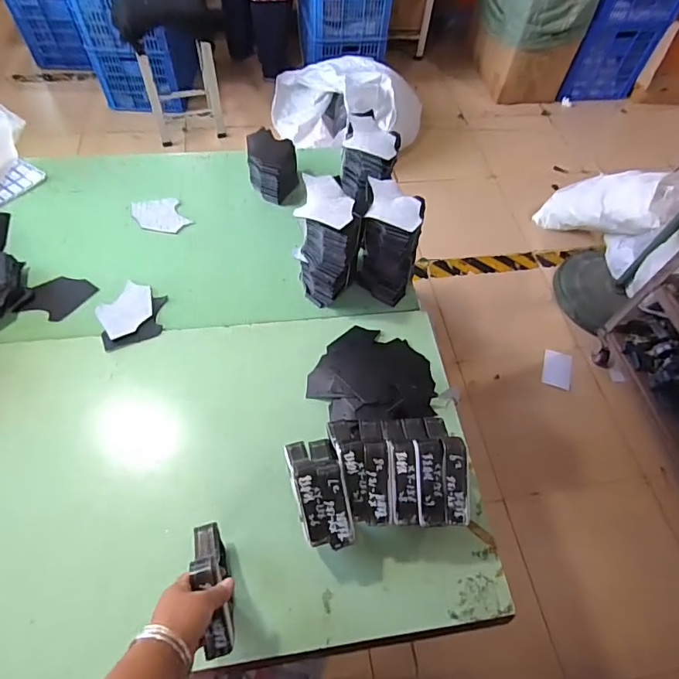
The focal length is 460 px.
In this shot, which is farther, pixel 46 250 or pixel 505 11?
pixel 505 11

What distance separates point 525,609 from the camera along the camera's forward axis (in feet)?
4.284

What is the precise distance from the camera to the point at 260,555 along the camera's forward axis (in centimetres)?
65.6

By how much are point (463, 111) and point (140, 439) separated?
92.89 inches

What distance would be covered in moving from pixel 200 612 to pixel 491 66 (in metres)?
2.685

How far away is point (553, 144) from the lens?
90.87 inches

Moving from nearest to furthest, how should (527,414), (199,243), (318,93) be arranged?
(199,243) → (527,414) → (318,93)

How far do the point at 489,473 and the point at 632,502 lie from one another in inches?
18.89

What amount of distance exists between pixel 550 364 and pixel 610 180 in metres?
0.763

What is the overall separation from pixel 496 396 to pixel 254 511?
3.954 ft

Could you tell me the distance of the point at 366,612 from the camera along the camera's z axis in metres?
0.631

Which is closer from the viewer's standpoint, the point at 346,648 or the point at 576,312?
the point at 346,648

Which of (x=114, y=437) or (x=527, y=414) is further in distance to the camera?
(x=527, y=414)

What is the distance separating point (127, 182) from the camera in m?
1.046

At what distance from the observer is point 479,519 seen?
0.708 metres

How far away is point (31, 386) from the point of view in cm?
75.6

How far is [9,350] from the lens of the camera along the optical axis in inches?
30.60

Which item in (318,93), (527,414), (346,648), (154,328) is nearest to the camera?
(346,648)

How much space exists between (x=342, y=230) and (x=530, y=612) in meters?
1.232

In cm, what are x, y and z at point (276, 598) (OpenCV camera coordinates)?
(-8.7, 35.9, 62.9)

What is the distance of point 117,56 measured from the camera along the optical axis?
2066 millimetres

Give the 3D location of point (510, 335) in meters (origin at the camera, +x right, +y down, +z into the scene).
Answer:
(0.652, -0.016, 1.732)

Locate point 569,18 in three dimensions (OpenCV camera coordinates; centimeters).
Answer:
(104.3, -145.3, 206.4)
